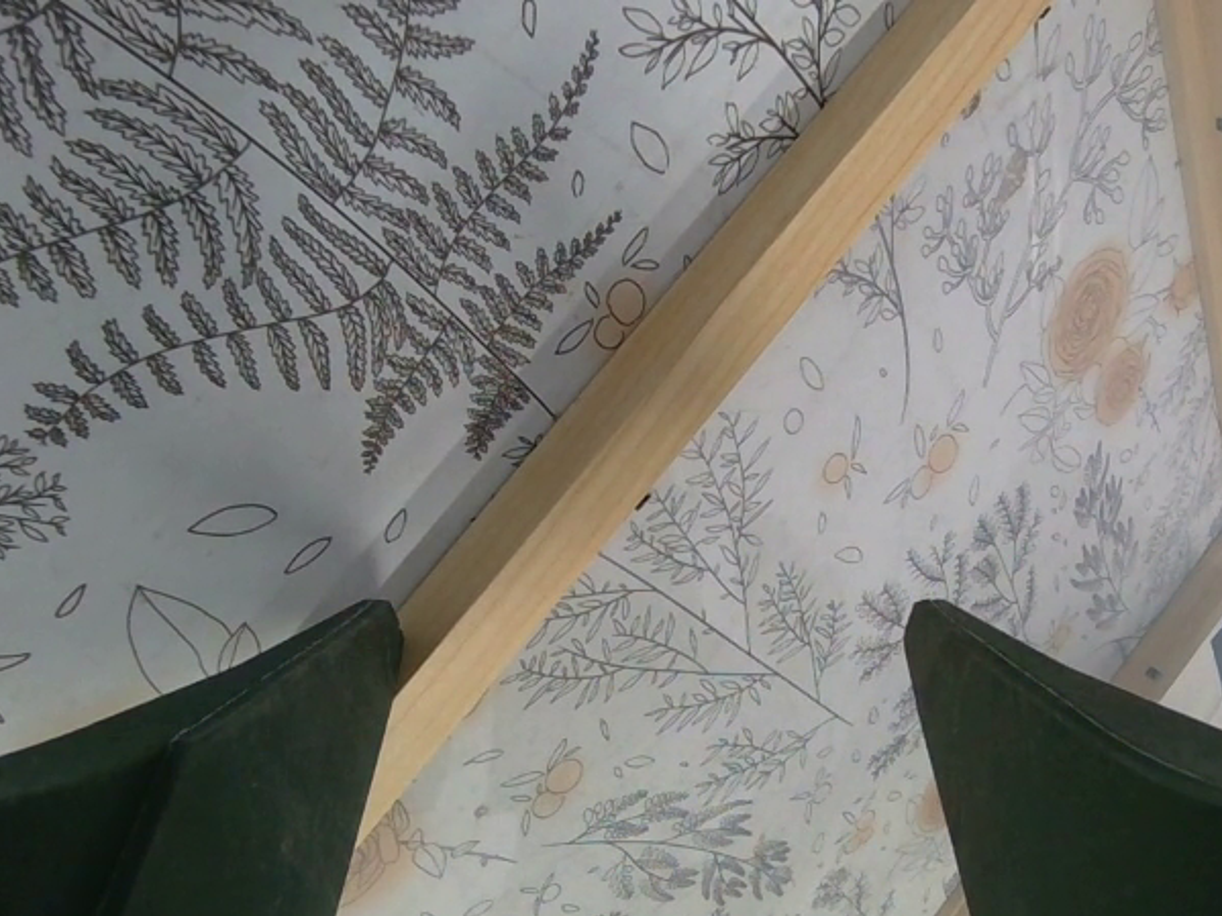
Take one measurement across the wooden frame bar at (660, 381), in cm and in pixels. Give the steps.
Physical size ≈ 2.0 cm
Edges: (621, 350), (705, 418)
Apparent size = √((705 − 621)² + (418 − 350)²) = 108 px
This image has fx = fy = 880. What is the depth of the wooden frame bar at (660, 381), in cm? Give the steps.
Depth = focal length × physical size ÷ apparent size = 880 × 2.0 ÷ 108 = 16.3 cm
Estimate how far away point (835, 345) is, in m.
0.198
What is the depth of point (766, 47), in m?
0.157
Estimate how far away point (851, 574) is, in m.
0.237
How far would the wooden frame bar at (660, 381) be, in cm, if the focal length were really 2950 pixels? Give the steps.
Depth = focal length × physical size ÷ apparent size = 2950 × 2.0 ÷ 108 = 54.6 cm
